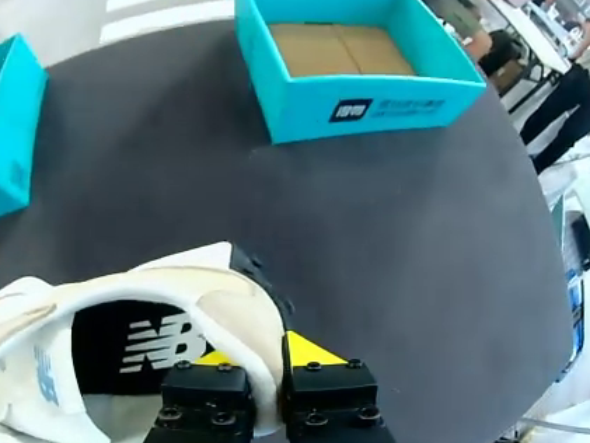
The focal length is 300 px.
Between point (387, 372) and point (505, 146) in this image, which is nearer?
point (387, 372)

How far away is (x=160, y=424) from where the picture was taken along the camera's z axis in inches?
2.38

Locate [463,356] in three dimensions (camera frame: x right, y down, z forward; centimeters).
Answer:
(28.5, 22.1, 39.7)

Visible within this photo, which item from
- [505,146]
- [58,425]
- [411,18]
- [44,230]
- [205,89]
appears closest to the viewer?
[58,425]

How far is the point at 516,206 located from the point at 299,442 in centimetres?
67.2

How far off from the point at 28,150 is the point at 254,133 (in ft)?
1.284

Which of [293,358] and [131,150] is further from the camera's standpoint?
[131,150]

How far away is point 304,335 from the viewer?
363 millimetres

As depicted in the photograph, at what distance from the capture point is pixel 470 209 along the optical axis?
1.568 ft

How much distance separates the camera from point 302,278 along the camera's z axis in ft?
1.258

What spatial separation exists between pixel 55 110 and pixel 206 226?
0.378 meters

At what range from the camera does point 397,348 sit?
1.250ft

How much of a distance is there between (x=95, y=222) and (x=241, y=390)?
1.251 feet

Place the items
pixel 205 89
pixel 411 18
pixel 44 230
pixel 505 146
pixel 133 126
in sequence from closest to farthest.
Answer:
pixel 44 230 < pixel 133 126 < pixel 205 89 < pixel 411 18 < pixel 505 146

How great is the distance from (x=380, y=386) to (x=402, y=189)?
0.302m

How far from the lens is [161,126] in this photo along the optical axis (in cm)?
40.5

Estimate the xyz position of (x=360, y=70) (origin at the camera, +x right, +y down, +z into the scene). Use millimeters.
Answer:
(133, -292, 514)

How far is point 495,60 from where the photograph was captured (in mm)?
1742

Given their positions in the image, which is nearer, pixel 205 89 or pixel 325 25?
pixel 205 89

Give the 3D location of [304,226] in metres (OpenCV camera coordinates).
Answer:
(0.014, 0.007, 0.405)

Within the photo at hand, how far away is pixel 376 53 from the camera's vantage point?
0.541m

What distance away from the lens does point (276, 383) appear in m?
0.089

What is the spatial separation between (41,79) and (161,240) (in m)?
0.438
